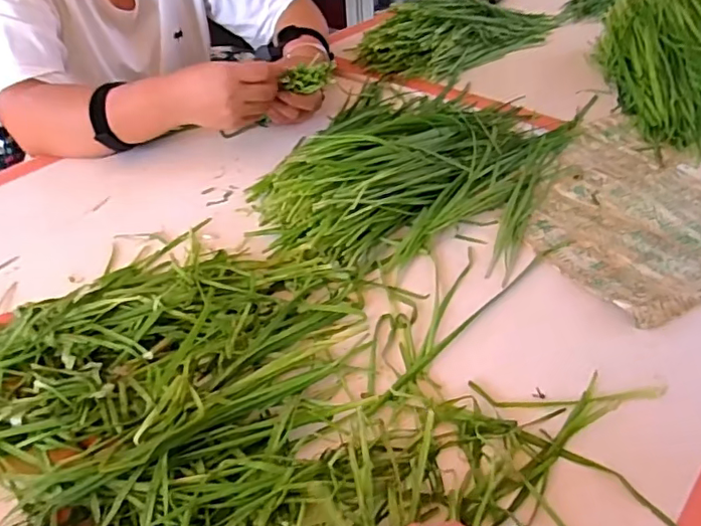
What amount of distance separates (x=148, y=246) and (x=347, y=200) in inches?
8.26

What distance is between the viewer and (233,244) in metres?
0.550

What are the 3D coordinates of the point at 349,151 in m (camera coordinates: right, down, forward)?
(-0.001, -0.109, 0.551)

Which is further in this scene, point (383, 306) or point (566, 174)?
point (566, 174)

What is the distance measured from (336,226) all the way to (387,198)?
5.8 centimetres

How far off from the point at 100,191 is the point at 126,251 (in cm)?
13.3

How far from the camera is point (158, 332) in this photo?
451 millimetres

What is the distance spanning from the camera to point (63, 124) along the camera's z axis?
68.4 centimetres

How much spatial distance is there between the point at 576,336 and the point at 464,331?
8.5cm

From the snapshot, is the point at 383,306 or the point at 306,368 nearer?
the point at 306,368

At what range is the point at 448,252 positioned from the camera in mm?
526

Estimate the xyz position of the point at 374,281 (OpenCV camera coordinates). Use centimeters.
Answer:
(2.2, 1.6, 50.3)

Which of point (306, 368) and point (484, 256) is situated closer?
point (306, 368)

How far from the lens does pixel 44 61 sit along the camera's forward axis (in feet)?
2.354

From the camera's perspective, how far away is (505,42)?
0.878m

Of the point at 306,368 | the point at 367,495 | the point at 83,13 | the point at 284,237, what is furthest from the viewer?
the point at 83,13

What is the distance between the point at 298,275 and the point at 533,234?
0.749 feet

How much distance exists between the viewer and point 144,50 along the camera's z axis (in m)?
0.876

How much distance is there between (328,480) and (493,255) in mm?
267

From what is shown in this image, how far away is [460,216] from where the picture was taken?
1.813 feet

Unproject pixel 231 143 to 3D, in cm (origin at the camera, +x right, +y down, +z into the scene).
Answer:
(-14.8, -15.0, 70.3)

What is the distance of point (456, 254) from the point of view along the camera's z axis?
523 millimetres

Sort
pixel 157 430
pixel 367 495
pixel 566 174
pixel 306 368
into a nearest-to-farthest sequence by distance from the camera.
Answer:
pixel 367 495, pixel 157 430, pixel 306 368, pixel 566 174
